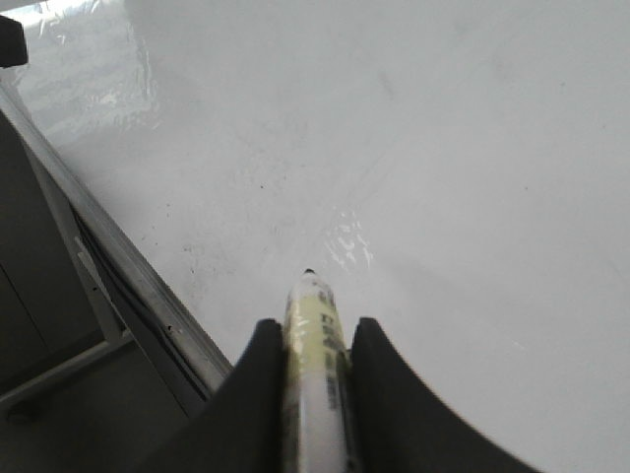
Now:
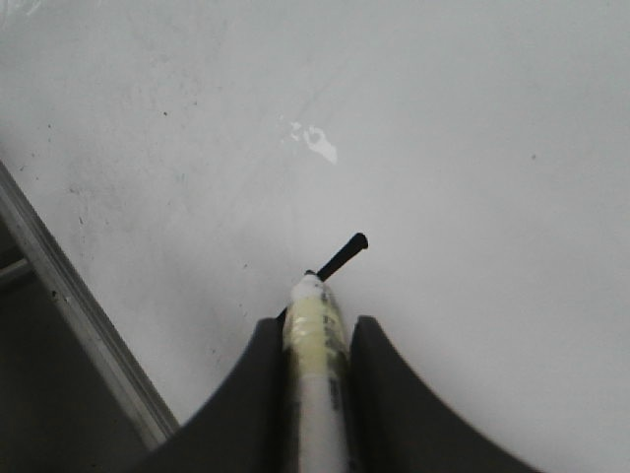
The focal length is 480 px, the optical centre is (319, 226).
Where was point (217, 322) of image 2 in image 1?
hidden
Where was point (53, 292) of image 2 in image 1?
[169, 326]
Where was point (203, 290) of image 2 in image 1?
hidden
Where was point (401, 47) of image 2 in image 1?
[432, 128]
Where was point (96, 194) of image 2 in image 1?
[206, 249]
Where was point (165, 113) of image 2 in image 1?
[262, 187]
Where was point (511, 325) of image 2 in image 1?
[528, 304]
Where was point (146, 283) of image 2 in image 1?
[245, 311]
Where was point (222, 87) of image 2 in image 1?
[305, 165]
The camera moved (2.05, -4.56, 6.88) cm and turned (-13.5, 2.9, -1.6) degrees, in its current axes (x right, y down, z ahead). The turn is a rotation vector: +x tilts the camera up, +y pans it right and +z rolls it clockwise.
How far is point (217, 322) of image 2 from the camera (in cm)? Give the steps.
Match in image 1: hidden, so can't triangulate
Depth by eye ≈ 20.7 cm
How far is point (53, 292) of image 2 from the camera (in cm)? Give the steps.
Match in image 1: (169, 326)
Lens distortion: small
Without the rotation = (169, 326) rotated by (13.5, -2.9, 1.6) degrees = (144, 208)
Shift in x = 144 - 53 = 91 px
Pixels from centre = 144 - 319 = -175 px
Depth = (focal length · move right - pixels from centre · move ahead) / shift = (480 · 2.05 - (-175) · 6.88) / 91 = (984 - (-1204)) / 91 = 2188 / 91 = 24.0 cm
